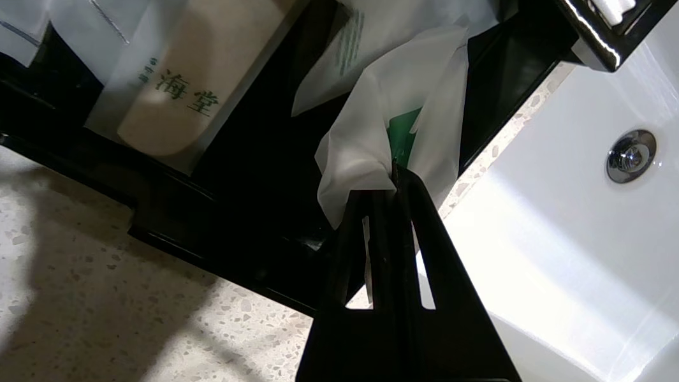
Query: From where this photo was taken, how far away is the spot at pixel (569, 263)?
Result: Maybe 44.5cm.
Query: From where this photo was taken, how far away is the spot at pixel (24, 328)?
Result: Maybe 18.7cm.
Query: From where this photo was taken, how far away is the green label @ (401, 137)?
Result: Maybe 13.6cm.
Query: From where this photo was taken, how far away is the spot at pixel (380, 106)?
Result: Maybe 13.2cm.
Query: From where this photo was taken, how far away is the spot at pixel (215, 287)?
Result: Maybe 20.0cm.
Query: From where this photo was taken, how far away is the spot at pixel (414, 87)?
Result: Maybe 13.5cm.
